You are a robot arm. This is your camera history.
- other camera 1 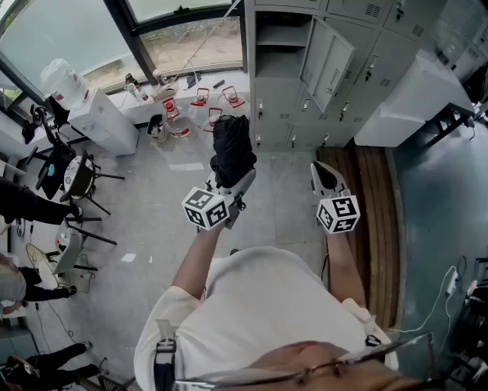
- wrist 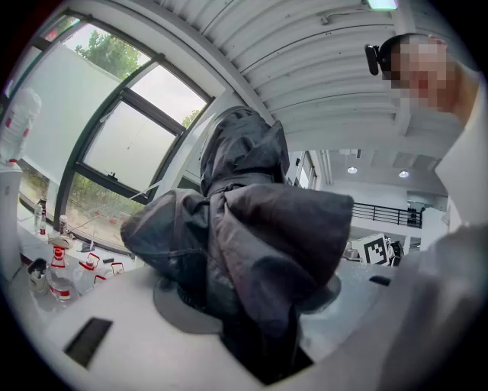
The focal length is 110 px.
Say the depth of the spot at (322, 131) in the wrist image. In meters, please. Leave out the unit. 1.44
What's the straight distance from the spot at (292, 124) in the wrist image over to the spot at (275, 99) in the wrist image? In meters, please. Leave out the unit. 0.50
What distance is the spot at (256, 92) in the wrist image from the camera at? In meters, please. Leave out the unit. 1.31
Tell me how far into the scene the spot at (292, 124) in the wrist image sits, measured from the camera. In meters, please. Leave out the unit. 1.65
